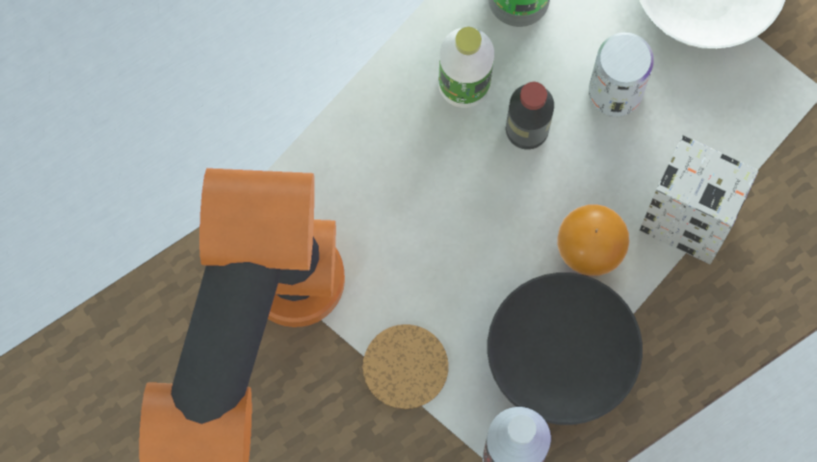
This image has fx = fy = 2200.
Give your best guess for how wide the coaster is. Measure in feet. About 0.3 ft, judging by the image.
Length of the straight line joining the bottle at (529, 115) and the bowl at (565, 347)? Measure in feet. Roughly 0.9 ft in a straight line.
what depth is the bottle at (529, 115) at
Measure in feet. That's 8.3 ft.
